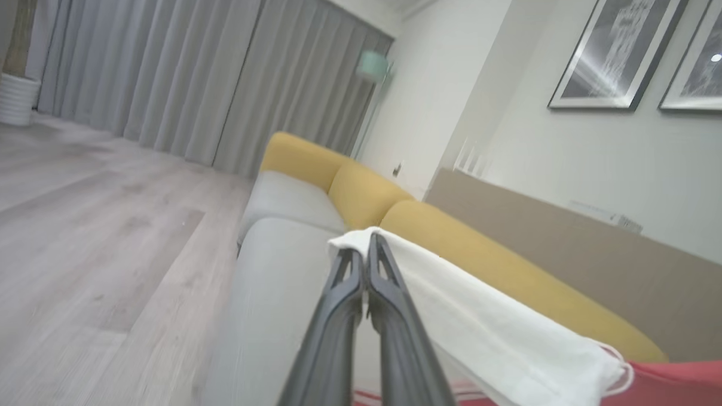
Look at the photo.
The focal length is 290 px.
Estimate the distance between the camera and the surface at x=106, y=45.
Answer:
The photo places the surface at x=106, y=45 at a depth of 2.76 metres.
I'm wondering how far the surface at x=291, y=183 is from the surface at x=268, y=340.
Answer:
The distance from the surface at x=268, y=340 to the surface at x=291, y=183 is 1.81 metres.
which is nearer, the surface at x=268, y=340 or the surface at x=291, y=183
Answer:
The nearer to the camera, of the surface at x=268, y=340 and the surface at x=291, y=183, is the surface at x=268, y=340.
